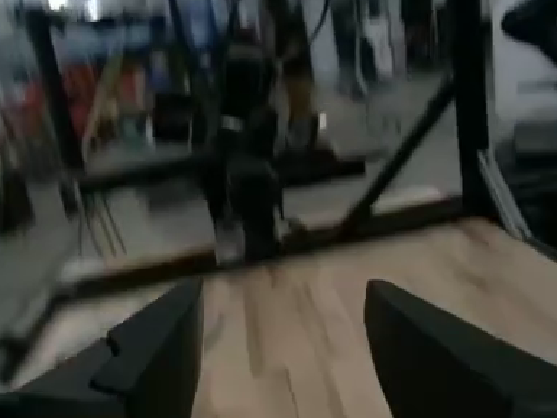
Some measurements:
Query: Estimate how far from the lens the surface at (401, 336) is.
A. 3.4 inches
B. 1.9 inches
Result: A.
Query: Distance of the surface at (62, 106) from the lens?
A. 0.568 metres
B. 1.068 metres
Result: B.
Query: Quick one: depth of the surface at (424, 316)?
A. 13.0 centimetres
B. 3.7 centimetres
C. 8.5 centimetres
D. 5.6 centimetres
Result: C.
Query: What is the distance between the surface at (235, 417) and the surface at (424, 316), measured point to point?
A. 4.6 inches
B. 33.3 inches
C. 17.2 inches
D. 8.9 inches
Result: C.
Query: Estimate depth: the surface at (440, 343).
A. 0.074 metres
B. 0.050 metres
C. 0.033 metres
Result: A.
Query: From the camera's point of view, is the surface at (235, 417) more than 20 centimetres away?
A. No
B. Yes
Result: B.
